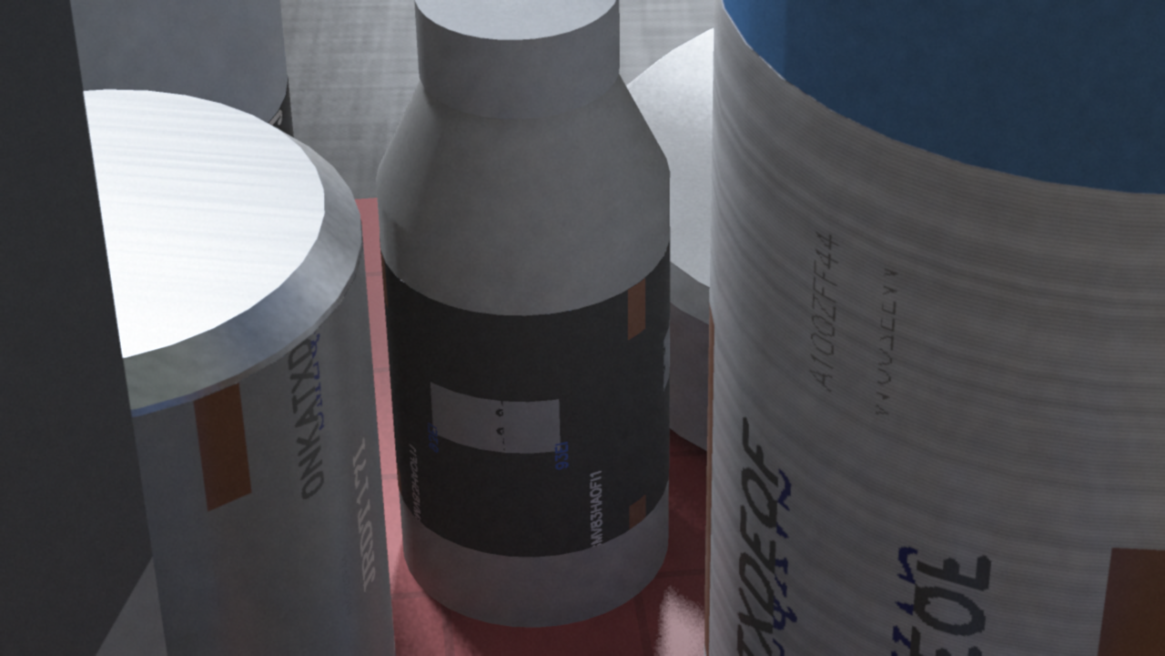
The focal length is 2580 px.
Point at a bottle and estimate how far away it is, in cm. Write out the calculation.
Location: (527, 314)
Opposite edges: (385, 313), (669, 313)
Apparent size = 669 − 385 = 284 px
Actual size ≈ 4.4 cm
Distance from the camera = focal length × actual size / apparent size = 2580 × 4.4 / 284 = 40.0 cm
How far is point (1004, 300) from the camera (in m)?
0.247
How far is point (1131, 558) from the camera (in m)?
0.261
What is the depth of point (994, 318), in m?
0.248
